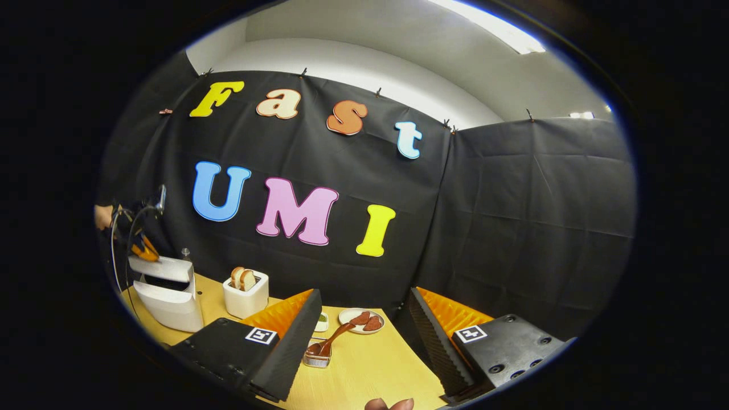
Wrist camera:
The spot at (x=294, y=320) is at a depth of nine centimetres.
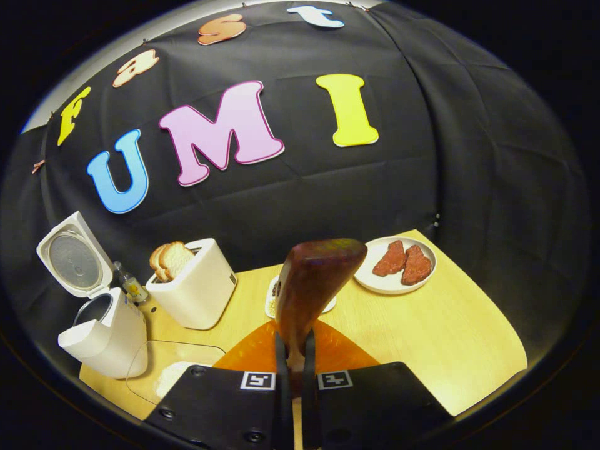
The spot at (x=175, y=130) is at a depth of forty-eight centimetres.
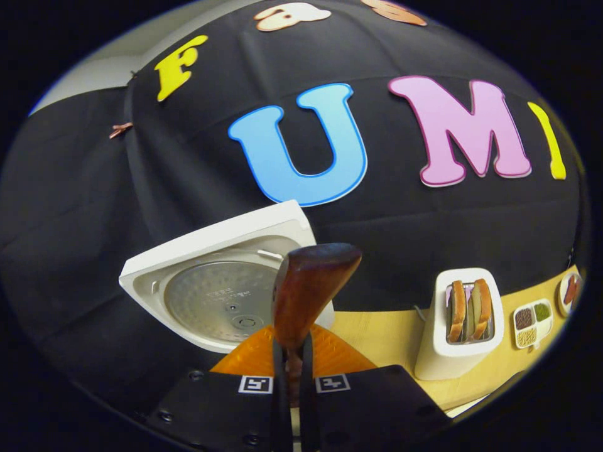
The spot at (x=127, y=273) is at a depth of fifteen centimetres.
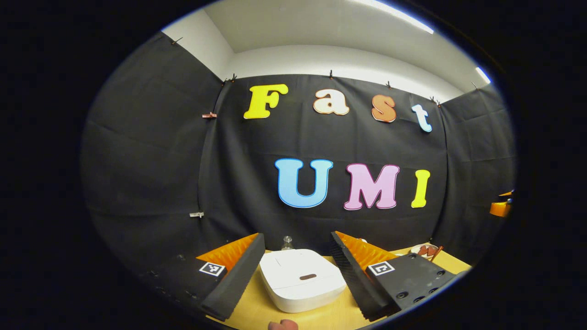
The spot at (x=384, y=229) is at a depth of sixty-six centimetres.
